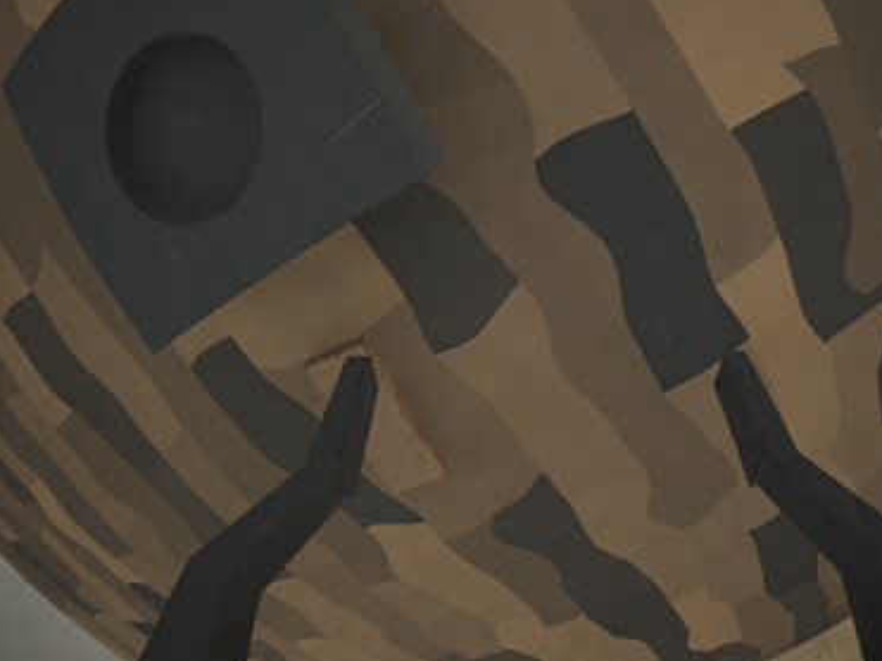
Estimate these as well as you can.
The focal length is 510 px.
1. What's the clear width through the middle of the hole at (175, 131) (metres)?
0.039
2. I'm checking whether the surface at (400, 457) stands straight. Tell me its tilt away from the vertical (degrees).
90
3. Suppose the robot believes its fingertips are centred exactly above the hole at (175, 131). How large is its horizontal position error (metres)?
0.094
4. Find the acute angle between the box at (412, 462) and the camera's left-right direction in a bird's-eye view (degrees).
63
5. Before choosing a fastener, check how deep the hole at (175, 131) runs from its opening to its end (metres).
0.009
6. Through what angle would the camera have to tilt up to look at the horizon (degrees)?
63
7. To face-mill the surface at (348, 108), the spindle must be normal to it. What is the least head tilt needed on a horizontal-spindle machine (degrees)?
90
